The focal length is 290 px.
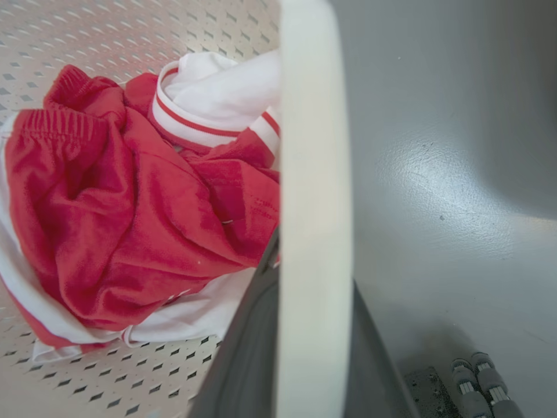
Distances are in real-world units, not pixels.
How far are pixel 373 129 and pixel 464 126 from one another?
0.081 meters

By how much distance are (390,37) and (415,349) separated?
31.3 cm

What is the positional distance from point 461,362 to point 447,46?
303 millimetres

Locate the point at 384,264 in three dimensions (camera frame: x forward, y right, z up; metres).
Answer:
(0.285, 0.108, -0.056)

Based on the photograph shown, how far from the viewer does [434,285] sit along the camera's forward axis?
269 millimetres

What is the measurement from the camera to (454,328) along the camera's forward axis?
0.268m

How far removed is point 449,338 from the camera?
0.271 meters

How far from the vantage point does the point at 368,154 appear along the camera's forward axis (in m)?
0.283

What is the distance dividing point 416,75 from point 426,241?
159mm

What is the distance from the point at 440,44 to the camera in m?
0.251

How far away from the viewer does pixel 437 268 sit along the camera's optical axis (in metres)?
0.268

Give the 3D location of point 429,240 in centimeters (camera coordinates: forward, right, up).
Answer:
(26.8, 14.6, -3.0)

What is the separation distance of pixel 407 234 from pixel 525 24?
0.210 meters

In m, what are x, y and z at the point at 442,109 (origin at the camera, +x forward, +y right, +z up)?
(0.255, 0.154, 0.093)

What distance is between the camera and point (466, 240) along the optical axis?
0.258 m

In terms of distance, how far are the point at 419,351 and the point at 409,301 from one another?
5.5 centimetres

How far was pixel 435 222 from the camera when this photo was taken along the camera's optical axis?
0.265 m

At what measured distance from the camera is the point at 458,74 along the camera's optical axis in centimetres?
24.8
